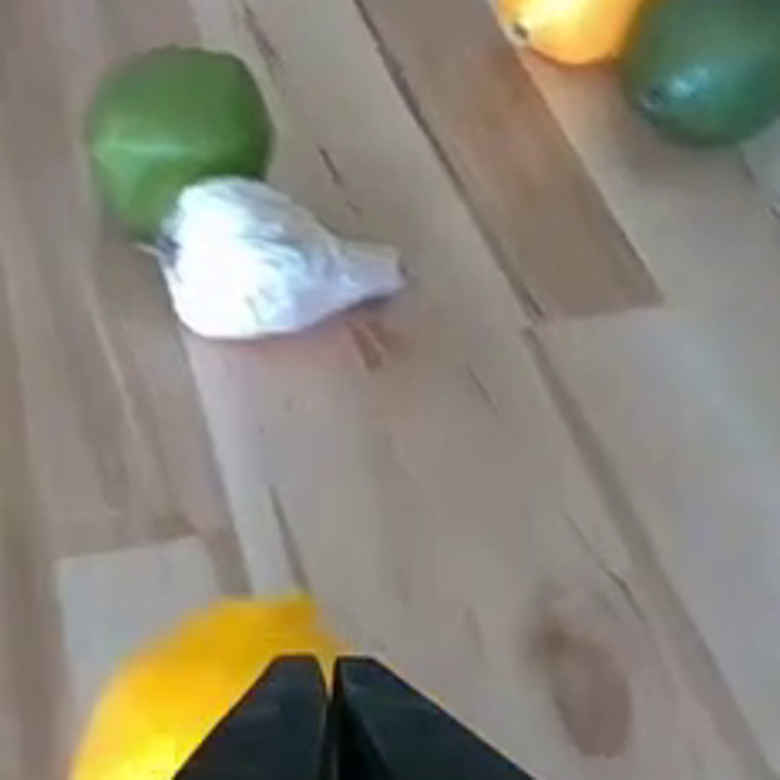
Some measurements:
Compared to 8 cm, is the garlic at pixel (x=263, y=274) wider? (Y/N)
N

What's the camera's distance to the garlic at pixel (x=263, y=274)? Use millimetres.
265 mm

